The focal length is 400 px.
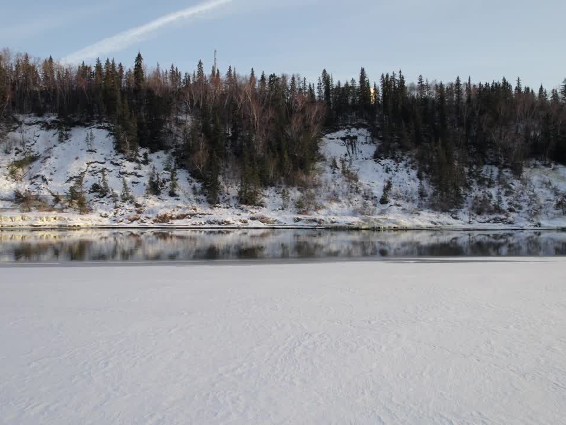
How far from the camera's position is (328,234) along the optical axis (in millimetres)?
34486

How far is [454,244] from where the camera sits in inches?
1093

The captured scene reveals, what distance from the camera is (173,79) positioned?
70.4 metres

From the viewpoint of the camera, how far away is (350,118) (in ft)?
231

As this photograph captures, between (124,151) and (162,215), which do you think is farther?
(124,151)

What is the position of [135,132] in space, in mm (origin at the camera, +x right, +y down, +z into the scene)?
(-18861, -10194, 49544)

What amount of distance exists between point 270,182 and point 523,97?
42.1 meters

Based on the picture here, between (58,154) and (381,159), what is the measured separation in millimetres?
42042

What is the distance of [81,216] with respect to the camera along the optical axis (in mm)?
38072

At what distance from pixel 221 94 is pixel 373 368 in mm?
59770

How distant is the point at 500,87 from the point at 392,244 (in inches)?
2149

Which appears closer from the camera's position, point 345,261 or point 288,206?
point 345,261

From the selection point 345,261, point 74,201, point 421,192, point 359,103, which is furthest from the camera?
point 359,103

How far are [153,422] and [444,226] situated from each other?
42.7 metres

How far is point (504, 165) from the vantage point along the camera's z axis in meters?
55.3

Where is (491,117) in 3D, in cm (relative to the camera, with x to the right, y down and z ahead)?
(3011, -1374, 6057)

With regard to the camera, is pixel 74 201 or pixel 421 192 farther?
pixel 421 192

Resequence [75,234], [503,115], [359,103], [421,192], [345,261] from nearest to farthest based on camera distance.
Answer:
[345,261] < [75,234] < [421,192] < [503,115] < [359,103]

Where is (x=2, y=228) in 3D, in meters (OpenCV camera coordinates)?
(-25.12, 1.41, 33.86)

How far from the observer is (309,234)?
3473 centimetres

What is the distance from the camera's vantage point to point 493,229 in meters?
42.1

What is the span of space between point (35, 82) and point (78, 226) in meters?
41.9

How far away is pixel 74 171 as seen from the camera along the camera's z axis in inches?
1758
